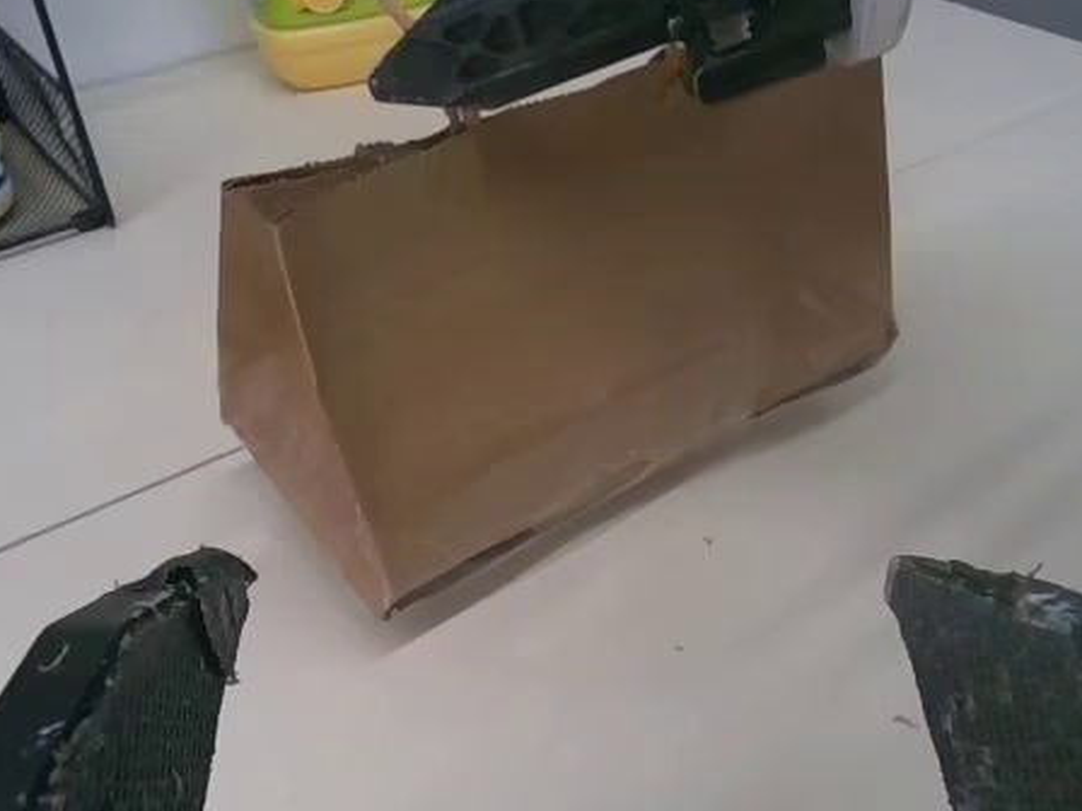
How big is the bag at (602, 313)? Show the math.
True size ≈ 22.7 cm
Opposite edges: (227, 421), (889, 231)
Apparent size = √((889 - 227)² + (421 - 231)²) = 689 px
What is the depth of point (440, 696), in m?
0.278
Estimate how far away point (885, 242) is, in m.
0.319
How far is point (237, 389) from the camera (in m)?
0.288
